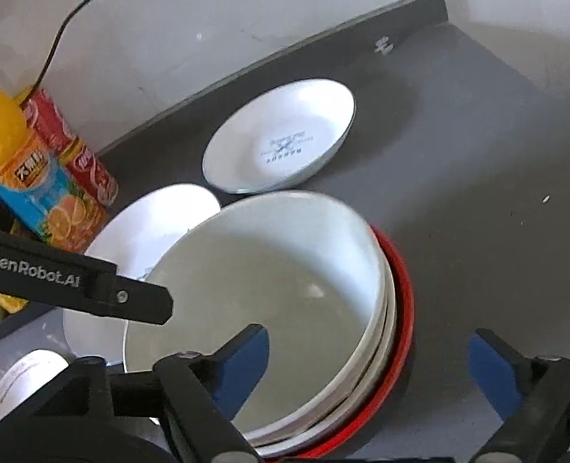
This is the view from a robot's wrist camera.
The range from the camera to the point at <365, 238> is 213 millimeters.
In the depth comparison of the point at <446, 247> and the point at <118, 202>, the closer one is the point at <446, 247>.
The point at <155, 52> sits 534 millimeters from the camera.
Comparing the point at <563, 179> and the point at <388, 454>, the smaller distance from the camera belongs to the point at <388, 454>.
The distance from the camera to the point at <488, 299> is 276 millimeters.
The direct distance between the point at <563, 179> and the point at <365, 238> works out to 207 millimeters.
The estimated distance from the point at <155, 52> to the point at <388, 454> is 524 millimeters.
